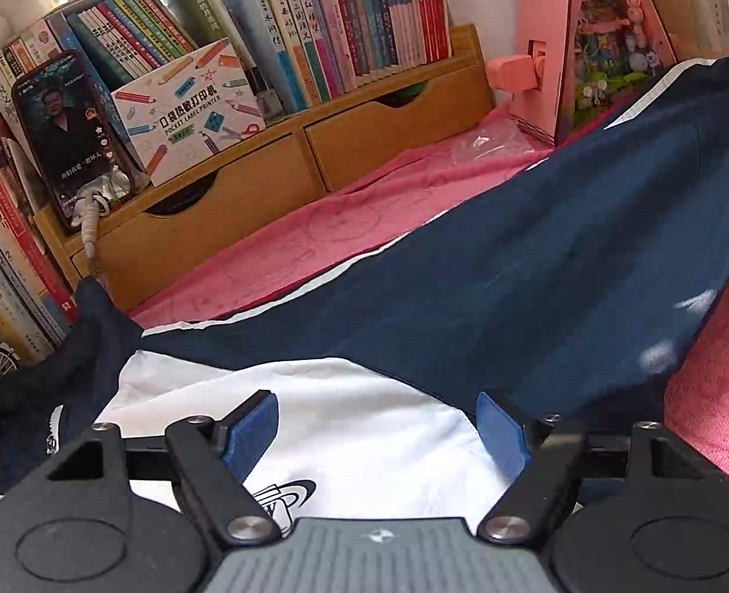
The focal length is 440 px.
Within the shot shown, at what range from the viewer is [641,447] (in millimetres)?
77

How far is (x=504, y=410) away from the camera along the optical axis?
0.11 meters

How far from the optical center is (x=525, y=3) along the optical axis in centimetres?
39.0

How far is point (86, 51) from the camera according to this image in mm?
298

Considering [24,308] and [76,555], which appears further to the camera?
[24,308]

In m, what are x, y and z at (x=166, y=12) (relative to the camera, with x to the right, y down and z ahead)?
(-0.198, -0.276, 0.331)

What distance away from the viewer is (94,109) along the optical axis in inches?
12.35

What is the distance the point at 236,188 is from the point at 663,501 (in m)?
0.41

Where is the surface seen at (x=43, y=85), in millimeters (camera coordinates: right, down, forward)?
(-288, -185, 276)

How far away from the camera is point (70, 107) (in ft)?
0.98

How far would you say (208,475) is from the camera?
0.245 ft

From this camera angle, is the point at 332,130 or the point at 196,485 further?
the point at 332,130

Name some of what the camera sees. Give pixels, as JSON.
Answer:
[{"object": "navy sleeve", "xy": [558, 265]}, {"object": "jacket", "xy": [358, 431]}]

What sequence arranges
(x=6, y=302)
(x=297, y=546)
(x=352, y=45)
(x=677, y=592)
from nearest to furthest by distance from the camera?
(x=677, y=592) < (x=297, y=546) < (x=6, y=302) < (x=352, y=45)

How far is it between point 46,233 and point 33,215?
23 millimetres

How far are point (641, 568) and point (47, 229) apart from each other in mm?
445

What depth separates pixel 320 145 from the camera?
0.42 metres

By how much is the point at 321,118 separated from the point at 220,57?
0.12 metres
